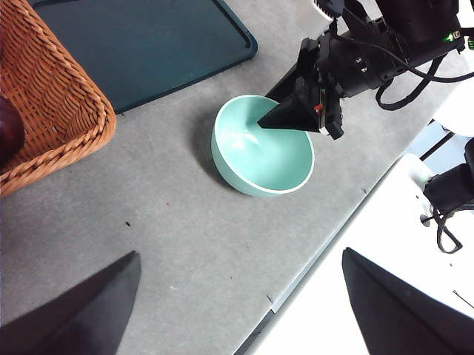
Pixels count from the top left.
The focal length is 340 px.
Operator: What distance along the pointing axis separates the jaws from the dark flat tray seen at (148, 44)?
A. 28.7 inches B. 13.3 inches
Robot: B
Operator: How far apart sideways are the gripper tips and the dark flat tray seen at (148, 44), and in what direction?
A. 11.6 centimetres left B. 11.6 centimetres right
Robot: A
